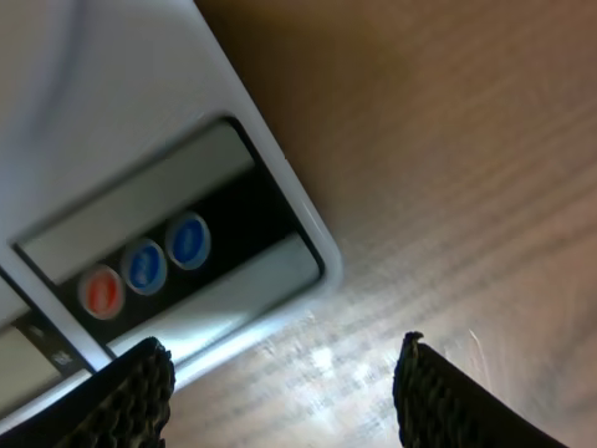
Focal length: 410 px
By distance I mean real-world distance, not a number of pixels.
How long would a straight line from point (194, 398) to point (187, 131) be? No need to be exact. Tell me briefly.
That's roughly 9 centimeters.
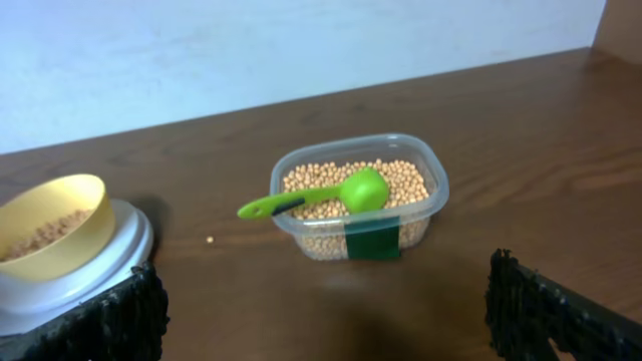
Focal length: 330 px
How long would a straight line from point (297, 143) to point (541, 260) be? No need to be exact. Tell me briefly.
That's roughly 34 centimeters.
